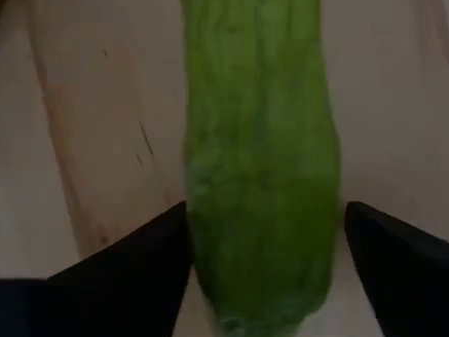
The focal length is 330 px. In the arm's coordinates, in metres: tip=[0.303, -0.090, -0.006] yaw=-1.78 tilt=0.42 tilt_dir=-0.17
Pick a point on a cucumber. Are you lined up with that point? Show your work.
Cucumber: at (261, 153)
Spot straight below the gripper: (277, 220)
Offset right in the image ~ -0.005 m
Offset up in the image ~ 0.020 m
Image right, in the arm's axes = (cos(yaw), sin(yaw)) = (cos(-1.78), sin(-1.78)) = (-0.208, -0.978)
Image up, in the arm's axes = (-sin(yaw), cos(yaw)) = (0.978, -0.208)
Move = offset right * image right + offset up * image up = -0.005 * (-0.208, -0.978) + 0.020 * (0.978, -0.208) = (0.021, 0.001) m
New position = tip + move = (0.303, -0.090) + (0.021, 0.001) = (0.324, -0.089) m
Distance to move = sqrt(0.021**2 + 0.001**2) = 0.021 m
Lined up (within 0.02 m)? 0.021 >= 0.02, so no
